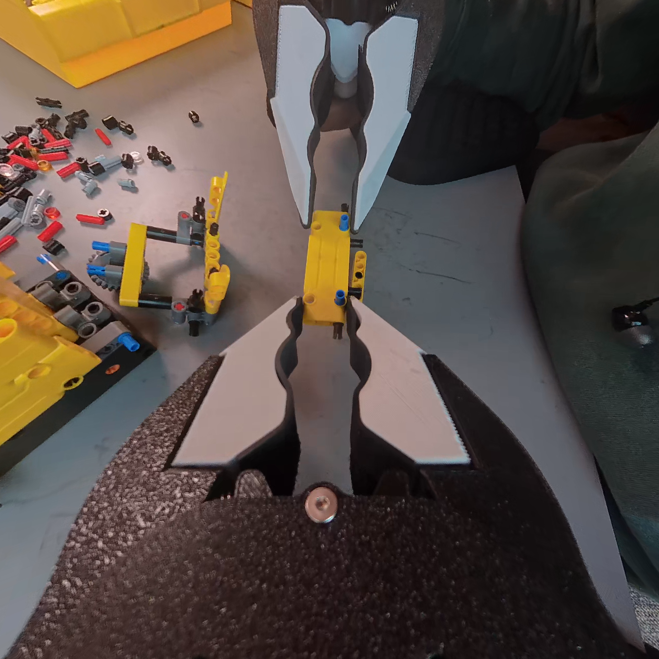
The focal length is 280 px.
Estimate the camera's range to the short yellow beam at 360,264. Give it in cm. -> approx. 16.5 cm
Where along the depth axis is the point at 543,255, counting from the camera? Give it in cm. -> approx. 20.5 cm
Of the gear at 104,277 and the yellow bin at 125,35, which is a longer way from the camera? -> the yellow bin
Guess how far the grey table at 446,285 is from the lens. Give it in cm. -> approx. 20.5 cm
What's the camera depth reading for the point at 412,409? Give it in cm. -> approx. 7.6 cm
